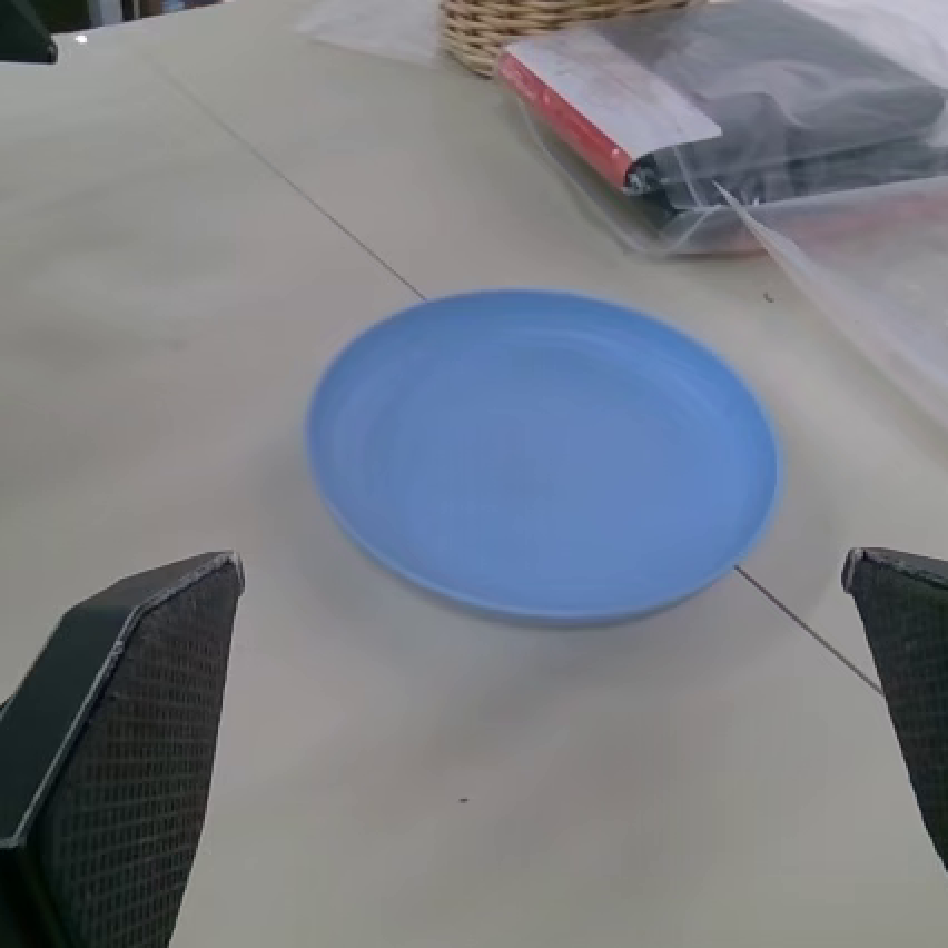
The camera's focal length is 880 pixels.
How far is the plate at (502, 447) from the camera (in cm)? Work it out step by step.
True size ≈ 19.0 cm
Edge pixels: (310, 409), (772, 502)
Apparent size = sqrt((772 - 310)^2 + (502 - 409)^2) = 471 px
Depth = focal length * true size / apparent size = 880 * 19.0 / 471 = 35.5 cm
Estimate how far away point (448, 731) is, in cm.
28.9
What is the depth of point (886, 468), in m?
0.383
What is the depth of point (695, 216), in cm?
45.2
